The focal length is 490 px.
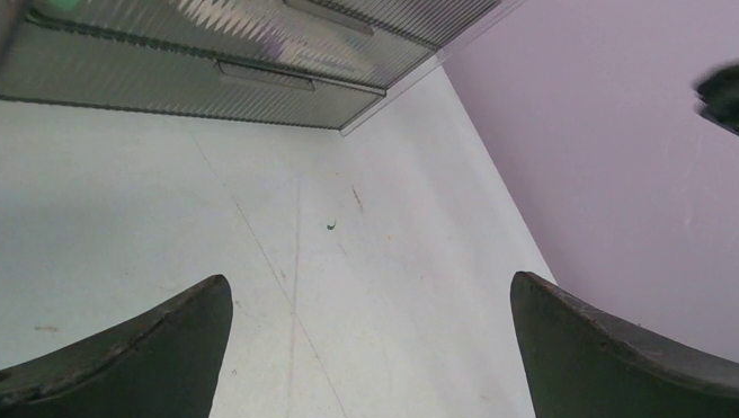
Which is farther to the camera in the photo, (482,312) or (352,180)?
(482,312)

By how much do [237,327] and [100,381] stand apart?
17.6 cm

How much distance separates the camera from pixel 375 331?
32.6cm

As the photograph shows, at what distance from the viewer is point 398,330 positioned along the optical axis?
344 mm

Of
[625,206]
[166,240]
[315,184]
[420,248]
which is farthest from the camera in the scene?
[625,206]

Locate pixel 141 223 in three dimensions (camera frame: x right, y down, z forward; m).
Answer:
(-0.112, 0.007, 0.237)

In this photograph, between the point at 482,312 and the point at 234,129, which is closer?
the point at 234,129

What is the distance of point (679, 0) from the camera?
0.551 m

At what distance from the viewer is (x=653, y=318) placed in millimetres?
604

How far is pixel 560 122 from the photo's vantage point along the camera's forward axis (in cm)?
63.5

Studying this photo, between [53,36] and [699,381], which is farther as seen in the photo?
[53,36]

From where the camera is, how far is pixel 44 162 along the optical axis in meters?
0.216

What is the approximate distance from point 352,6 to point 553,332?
0.648 ft

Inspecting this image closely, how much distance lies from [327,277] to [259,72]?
0.434 feet

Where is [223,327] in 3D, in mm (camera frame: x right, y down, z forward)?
(-43, 35, 141)

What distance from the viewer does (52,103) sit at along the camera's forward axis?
22.8 cm

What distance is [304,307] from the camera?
0.290 m

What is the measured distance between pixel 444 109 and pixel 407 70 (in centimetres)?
25.6

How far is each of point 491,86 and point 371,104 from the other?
0.361 metres

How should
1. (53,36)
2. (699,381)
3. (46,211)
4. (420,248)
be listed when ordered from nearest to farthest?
(699,381), (53,36), (46,211), (420,248)

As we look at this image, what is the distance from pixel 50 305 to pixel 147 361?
0.129 meters

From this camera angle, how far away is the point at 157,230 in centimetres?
24.2

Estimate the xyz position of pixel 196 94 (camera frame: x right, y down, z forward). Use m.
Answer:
(-0.094, -0.062, 0.266)
